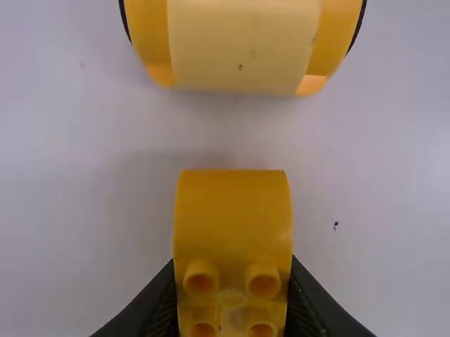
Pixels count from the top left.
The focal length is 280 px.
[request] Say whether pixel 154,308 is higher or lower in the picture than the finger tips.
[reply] In the picture, pixel 154,308 appears lower than the finger tips.
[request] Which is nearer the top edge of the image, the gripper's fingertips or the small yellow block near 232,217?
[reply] The small yellow block near 232,217 is closer to the top edge than the gripper's fingertips.
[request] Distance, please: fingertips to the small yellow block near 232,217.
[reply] 3.0 centimetres from the fingertips.
